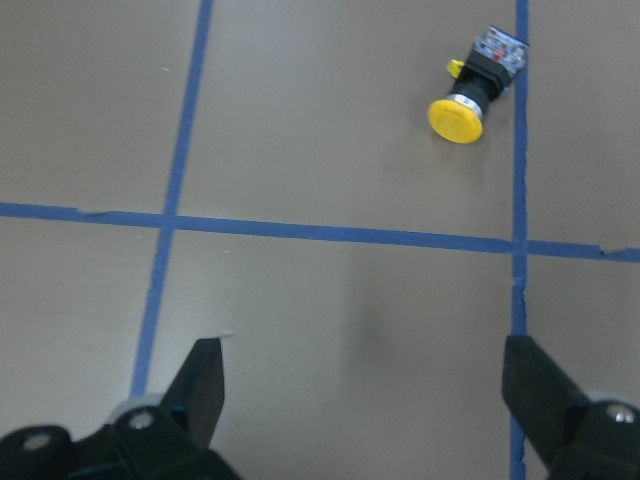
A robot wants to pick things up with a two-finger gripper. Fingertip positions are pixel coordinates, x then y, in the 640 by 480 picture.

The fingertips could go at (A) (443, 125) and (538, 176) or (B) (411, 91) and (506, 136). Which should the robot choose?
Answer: B

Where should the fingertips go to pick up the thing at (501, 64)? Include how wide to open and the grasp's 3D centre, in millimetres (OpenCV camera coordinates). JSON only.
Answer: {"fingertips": [[431, 69], [508, 114]], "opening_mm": 64, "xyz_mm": [101, -105, 334]}

